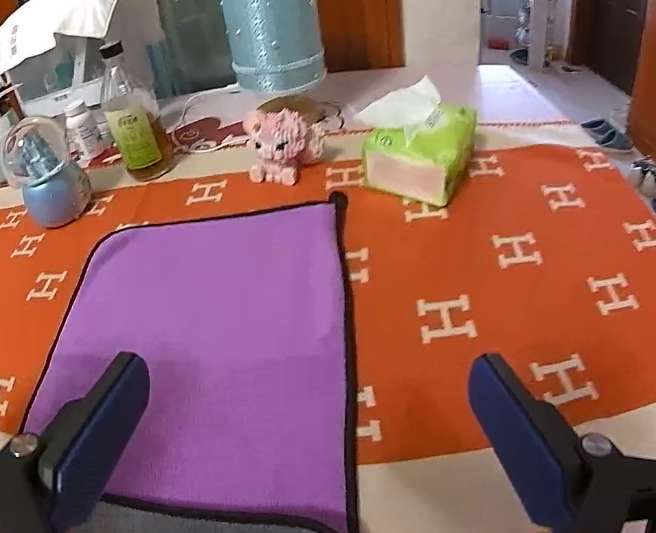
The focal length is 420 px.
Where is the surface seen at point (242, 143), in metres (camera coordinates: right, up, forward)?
(-0.125, 0.179, 0.588)

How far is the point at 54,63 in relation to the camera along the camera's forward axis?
0.609 m

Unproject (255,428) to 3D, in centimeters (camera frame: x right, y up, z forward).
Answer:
(-5.2, -12.0, 29.1)

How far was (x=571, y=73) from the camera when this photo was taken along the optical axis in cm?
247.0

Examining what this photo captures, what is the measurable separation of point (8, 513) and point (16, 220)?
0.651 m

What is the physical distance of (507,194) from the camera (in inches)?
17.66

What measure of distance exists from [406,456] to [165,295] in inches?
10.38

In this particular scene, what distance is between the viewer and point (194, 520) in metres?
0.223

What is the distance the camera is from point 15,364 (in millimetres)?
340

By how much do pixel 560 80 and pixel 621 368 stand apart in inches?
112.05

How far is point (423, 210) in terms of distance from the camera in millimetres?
445

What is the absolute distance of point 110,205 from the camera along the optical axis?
1.696 ft

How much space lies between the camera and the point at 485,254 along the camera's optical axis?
15.36 inches

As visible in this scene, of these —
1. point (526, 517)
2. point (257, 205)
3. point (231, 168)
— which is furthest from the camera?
point (231, 168)

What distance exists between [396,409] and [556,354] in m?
0.141

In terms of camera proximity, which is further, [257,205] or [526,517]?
[257,205]

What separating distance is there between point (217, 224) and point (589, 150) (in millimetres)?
512

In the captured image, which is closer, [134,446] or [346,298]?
[134,446]

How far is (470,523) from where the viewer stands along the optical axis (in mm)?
228

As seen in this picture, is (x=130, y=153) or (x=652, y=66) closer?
(x=130, y=153)

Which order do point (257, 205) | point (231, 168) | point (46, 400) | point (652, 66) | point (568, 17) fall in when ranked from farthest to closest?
1. point (568, 17)
2. point (652, 66)
3. point (231, 168)
4. point (257, 205)
5. point (46, 400)

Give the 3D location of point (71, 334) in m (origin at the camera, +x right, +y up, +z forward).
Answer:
(-0.253, -0.072, 0.360)

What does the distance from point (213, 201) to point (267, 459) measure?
325 millimetres
